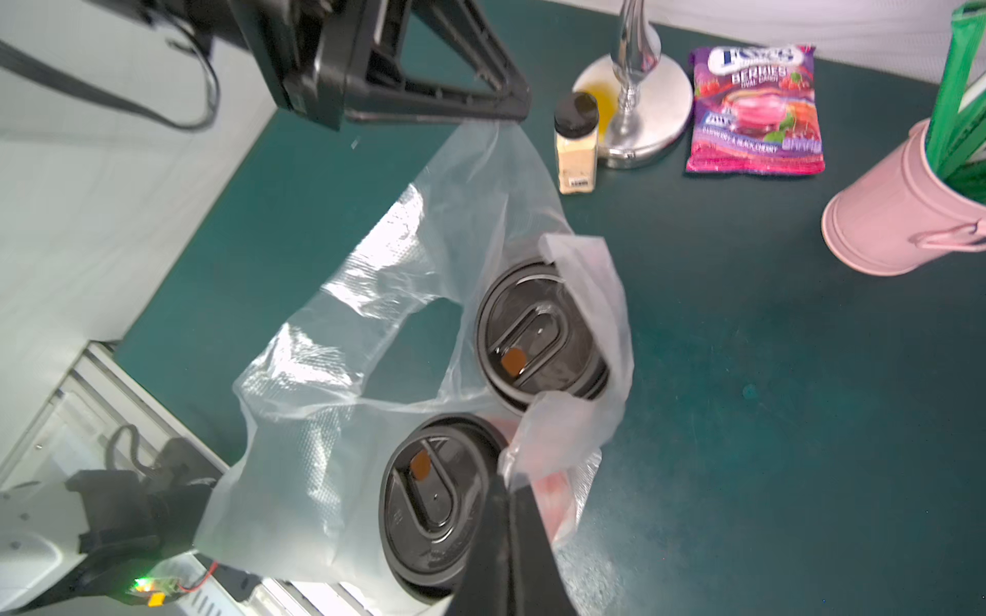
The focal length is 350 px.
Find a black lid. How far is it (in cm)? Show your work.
Location: (576, 112)
Edge pixels: (554, 115), (599, 115)
Size in pixels = 599 − 554 = 45 px
True size ≈ 4.2 cm
Distance from the camera = focal length × true size ÷ size in pixels = 350 × 4.2 ÷ 45 = 32.7 cm
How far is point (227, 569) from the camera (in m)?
0.375
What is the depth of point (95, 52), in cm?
40.1
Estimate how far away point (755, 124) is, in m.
0.373
